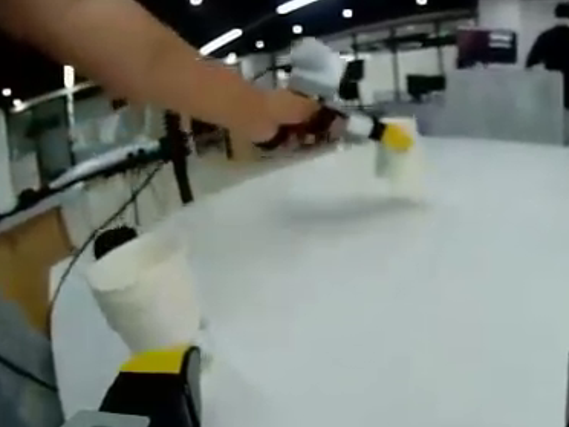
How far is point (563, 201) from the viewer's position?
1.226 ft

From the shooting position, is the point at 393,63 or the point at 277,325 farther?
the point at 393,63

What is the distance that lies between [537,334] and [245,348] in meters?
0.236

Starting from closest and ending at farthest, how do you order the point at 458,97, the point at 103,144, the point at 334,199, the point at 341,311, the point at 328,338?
the point at 328,338, the point at 341,311, the point at 334,199, the point at 458,97, the point at 103,144

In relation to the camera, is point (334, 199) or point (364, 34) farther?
point (364, 34)

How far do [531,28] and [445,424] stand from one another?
5411 millimetres

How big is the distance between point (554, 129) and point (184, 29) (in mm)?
5837

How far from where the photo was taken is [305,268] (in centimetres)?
36.3

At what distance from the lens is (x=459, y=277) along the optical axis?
0.912 ft

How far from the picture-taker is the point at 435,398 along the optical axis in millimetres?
165

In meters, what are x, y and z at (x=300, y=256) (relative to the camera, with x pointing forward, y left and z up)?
(0.397, -0.019, -0.052)

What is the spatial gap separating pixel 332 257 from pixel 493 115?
905 millimetres

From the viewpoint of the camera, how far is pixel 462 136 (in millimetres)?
997

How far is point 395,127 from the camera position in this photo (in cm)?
39.6

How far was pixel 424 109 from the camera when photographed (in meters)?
3.998

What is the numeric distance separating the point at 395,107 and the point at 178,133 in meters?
4.439

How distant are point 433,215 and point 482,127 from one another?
0.738m

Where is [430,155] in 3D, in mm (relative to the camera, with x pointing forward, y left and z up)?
(796, -385, 159)

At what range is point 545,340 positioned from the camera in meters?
0.169

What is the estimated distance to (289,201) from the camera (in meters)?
0.610

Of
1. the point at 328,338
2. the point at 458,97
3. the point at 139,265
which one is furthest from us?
the point at 458,97

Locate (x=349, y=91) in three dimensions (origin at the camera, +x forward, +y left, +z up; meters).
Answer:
(4.732, -0.936, 1.904)

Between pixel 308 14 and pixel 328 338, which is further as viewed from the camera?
pixel 308 14
